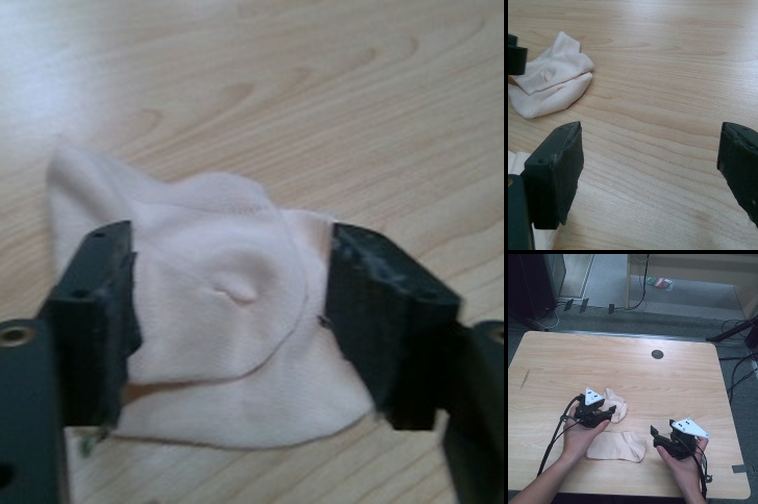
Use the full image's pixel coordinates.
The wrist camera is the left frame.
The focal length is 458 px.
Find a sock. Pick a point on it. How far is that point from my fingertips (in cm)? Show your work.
Where the fingertips would meet: pixel (225, 282), depth: about 11.4 cm
Sock: pixel (215, 273), depth: about 14.2 cm
Ahead = object depth - fingertip depth = 14.2 - 11.4 = 2.8 cm
Right of the fingertips: about -0.1 cm
Down from the fingertips: about -0.1 cm
Total distance = sqrt(ahead^2 + right^2 + down^2) = sqrt(2.8^2 + (-0.1)^2 + (-0.1)^2) = 2.8 cm
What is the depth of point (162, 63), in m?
0.221
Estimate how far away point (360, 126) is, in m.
0.210
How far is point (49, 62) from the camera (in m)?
0.212
